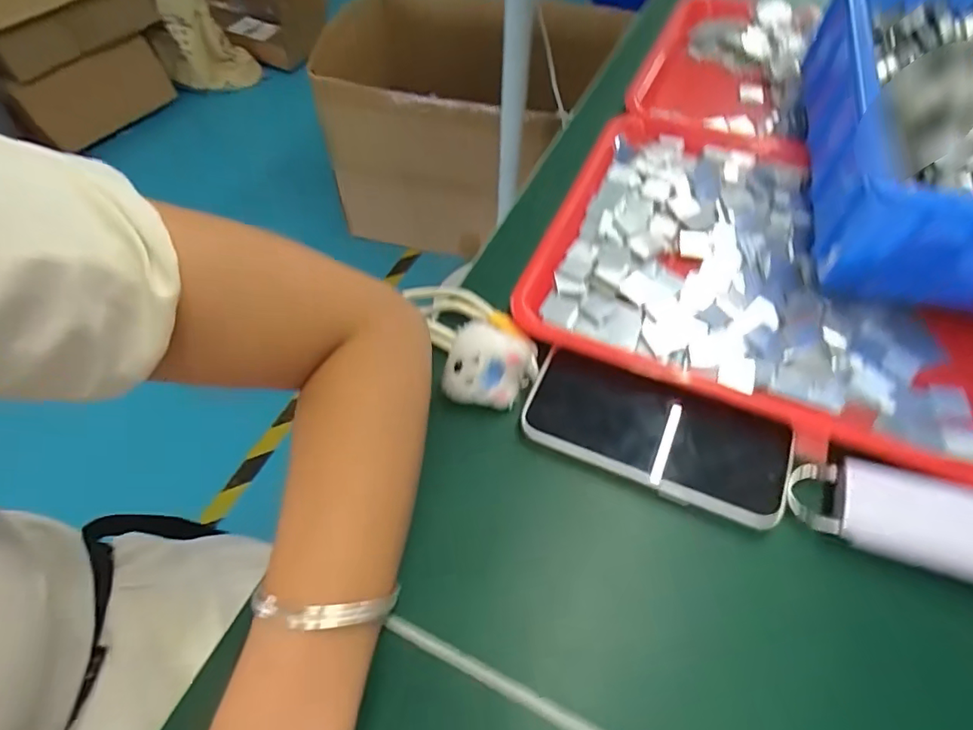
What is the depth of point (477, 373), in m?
0.307
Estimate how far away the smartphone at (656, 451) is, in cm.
31.1
